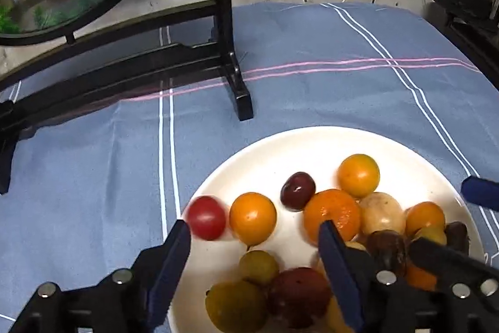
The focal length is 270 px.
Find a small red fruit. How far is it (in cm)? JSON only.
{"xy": [207, 218], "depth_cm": 17.9}
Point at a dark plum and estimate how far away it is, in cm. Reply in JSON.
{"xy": [298, 191], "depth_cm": 20.5}
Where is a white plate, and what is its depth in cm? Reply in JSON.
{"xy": [341, 144], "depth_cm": 23.6}
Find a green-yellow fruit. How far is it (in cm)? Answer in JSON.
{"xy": [238, 309], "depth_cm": 14.5}
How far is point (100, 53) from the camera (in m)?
0.369
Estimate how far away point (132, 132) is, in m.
0.283
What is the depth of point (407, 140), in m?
0.256
